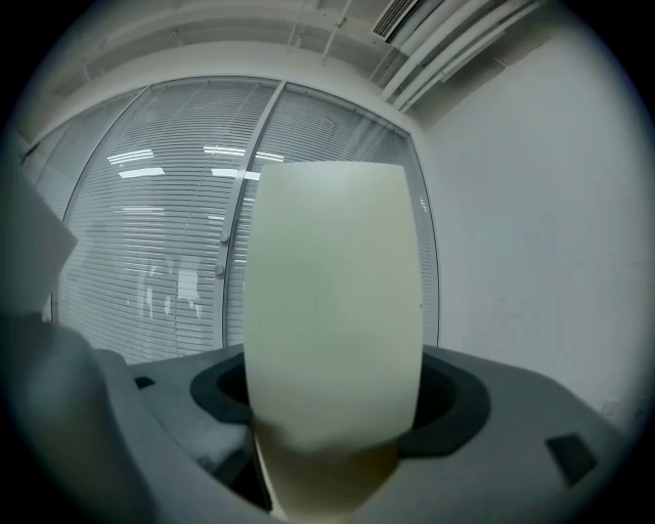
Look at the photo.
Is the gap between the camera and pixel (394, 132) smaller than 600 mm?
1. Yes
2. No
2.
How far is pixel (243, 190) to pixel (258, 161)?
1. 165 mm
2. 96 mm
1.
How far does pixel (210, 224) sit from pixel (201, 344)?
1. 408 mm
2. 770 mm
1.
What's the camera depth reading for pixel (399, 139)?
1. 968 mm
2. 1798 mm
1.
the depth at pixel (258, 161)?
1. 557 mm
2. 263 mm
1.
